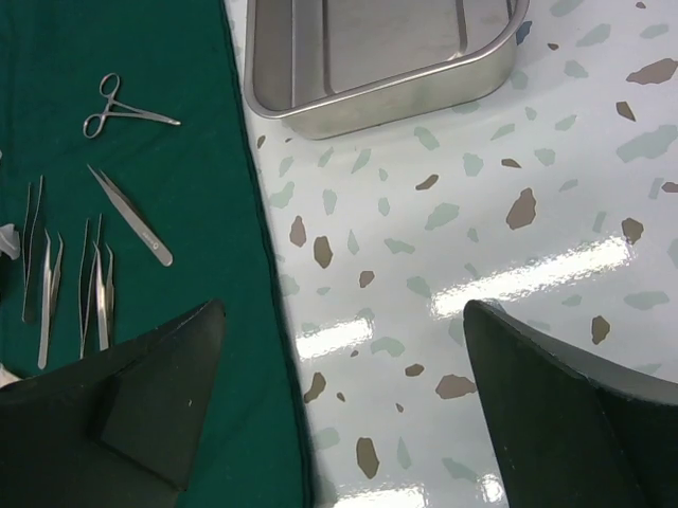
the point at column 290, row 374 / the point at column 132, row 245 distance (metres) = 0.176
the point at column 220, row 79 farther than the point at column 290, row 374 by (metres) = 0.073
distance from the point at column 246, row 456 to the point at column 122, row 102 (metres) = 0.318
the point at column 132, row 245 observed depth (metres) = 0.325
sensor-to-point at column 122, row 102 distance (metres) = 0.367
